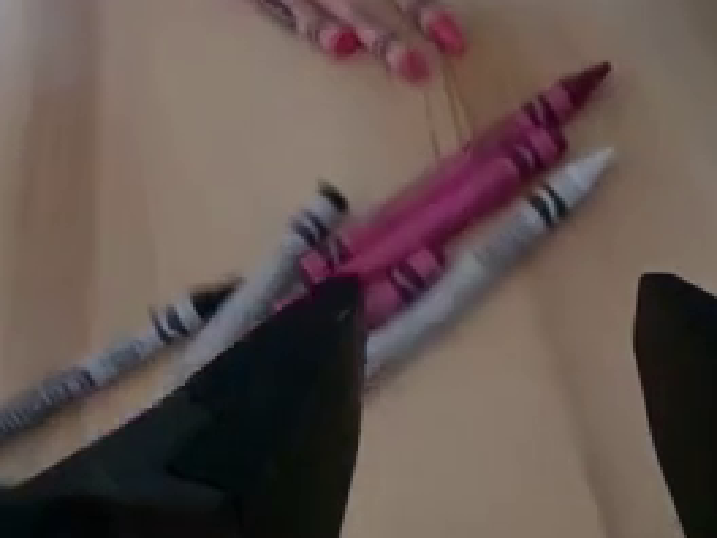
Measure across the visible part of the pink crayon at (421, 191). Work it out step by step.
Physical span ≈ 8.9 cm
Opposite edges: (303, 267), (609, 71)
Span in pixels = √((609 - 303)² + (267 - 71)²) = 363 px
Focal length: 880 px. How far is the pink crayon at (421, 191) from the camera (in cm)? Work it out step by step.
Distance from the camera = focal length × physical span / span in pixels = 880 × 8.9 / 363 = 21.6 cm
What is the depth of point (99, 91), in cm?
28.6
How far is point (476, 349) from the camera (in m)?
0.193
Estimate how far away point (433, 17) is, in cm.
24.4
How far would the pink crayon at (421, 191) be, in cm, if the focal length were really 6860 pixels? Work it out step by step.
Distance from the camera = focal length × physical span / span in pixels = 6860 × 8.9 / 363 = 168.2 cm
